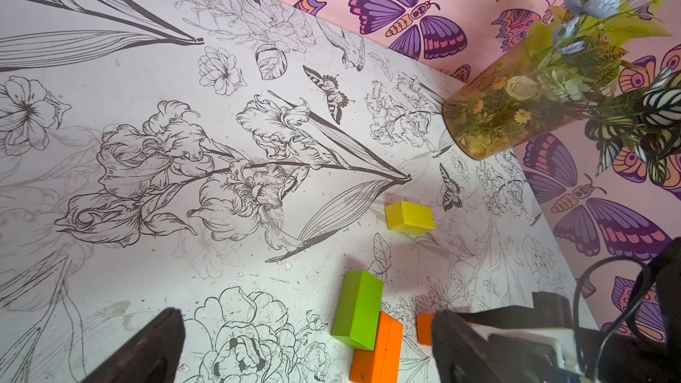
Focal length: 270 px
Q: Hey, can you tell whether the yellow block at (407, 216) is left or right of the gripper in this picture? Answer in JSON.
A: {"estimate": "right"}
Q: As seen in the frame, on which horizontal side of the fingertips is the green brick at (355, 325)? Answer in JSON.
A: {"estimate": "right"}
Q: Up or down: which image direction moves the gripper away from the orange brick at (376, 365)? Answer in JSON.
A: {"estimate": "up"}
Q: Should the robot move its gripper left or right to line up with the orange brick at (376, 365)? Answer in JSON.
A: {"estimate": "right"}
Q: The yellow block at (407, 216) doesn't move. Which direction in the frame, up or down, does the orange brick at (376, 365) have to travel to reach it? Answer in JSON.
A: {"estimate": "up"}
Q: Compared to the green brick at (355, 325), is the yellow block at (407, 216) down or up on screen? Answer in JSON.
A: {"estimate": "up"}
